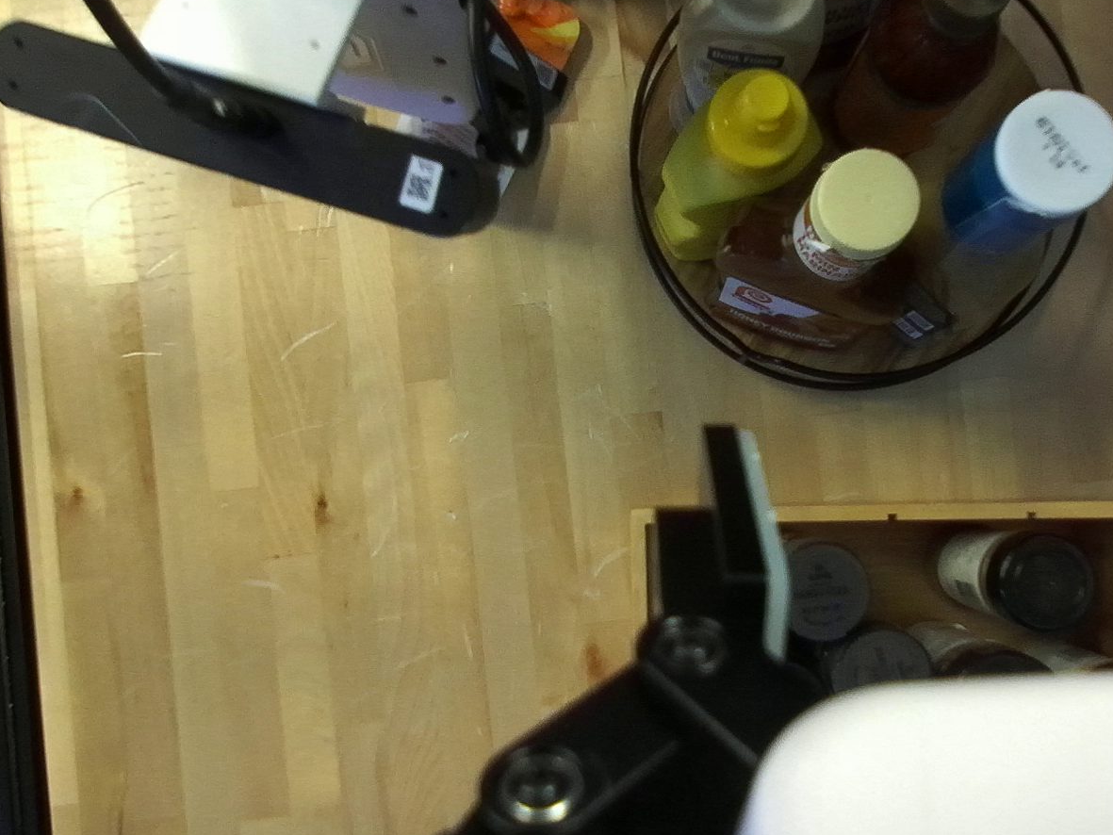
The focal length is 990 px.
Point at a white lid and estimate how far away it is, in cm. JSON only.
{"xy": [1059, 134], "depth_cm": 32.0}
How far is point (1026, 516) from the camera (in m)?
0.454
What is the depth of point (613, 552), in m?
0.548
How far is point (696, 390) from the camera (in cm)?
55.2
